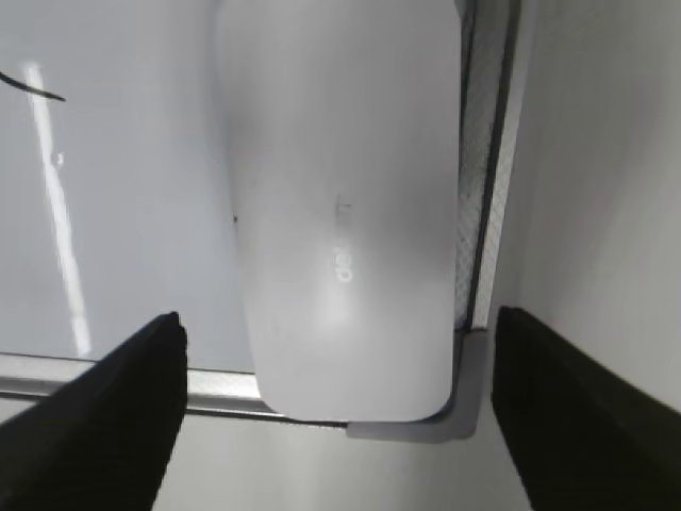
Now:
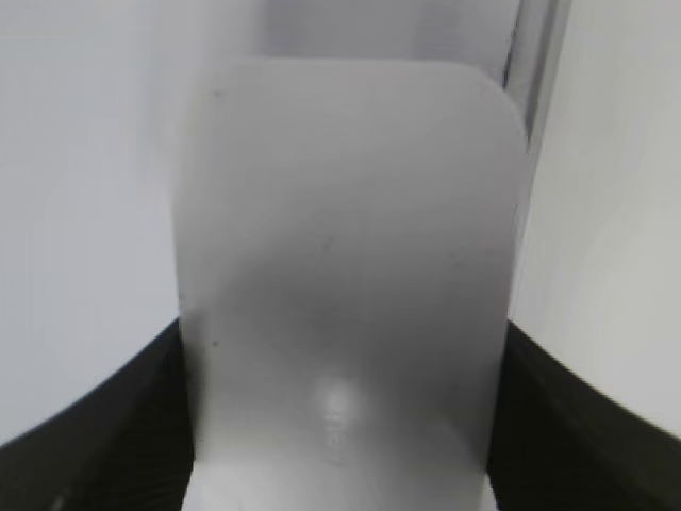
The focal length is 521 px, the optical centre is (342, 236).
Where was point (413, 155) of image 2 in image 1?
out of view
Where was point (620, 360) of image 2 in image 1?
out of view
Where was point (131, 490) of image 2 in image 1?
on the gripper
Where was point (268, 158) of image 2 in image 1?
out of view
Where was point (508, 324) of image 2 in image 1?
on the gripper
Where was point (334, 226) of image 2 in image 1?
out of view
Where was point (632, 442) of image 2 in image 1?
on the gripper
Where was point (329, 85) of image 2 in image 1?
out of view
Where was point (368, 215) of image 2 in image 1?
out of view
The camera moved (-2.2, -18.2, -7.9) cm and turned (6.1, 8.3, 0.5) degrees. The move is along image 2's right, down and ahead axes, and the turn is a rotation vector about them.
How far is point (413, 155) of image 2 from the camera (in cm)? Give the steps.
Match in image 1: out of view, so can't triangulate
Depth ≈ 8.9 cm
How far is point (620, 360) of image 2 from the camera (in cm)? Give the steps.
Match in image 1: out of view, so can't triangulate
Depth ≈ 24.7 cm
